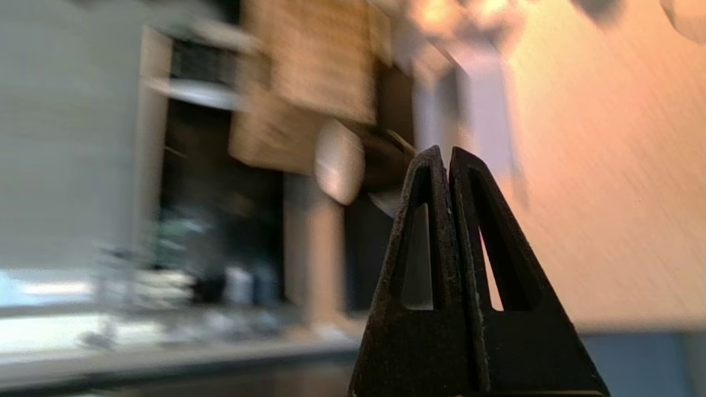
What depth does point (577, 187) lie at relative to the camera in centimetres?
43.2

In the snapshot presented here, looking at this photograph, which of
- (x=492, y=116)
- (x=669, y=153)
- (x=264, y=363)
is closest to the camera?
(x=669, y=153)

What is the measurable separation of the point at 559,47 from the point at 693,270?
251 mm

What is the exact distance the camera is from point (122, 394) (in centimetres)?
62.9

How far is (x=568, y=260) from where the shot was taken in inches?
17.02

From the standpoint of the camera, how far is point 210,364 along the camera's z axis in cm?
71.2

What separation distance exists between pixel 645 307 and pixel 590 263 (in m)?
0.06

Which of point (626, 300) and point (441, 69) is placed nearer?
point (626, 300)

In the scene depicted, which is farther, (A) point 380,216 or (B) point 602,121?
(A) point 380,216

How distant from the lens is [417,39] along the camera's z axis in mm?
639

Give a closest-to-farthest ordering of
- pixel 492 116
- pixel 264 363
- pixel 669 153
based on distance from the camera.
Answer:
1. pixel 669 153
2. pixel 492 116
3. pixel 264 363

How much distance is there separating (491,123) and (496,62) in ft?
0.28

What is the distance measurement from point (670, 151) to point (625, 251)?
0.288 feet

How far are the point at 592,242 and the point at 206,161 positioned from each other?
2.413 feet

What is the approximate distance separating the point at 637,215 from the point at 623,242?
0.03 meters

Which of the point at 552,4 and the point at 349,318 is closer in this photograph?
the point at 552,4

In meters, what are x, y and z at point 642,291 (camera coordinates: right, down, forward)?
(0.227, 0.074, 0.363)

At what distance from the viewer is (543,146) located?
477 mm

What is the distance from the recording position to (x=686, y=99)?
347 millimetres

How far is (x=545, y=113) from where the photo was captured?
1.567 feet

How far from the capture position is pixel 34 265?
115.3 centimetres

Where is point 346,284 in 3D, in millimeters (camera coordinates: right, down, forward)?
(-10, 146, 855)

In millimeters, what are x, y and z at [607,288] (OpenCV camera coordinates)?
(214, 76, 393)
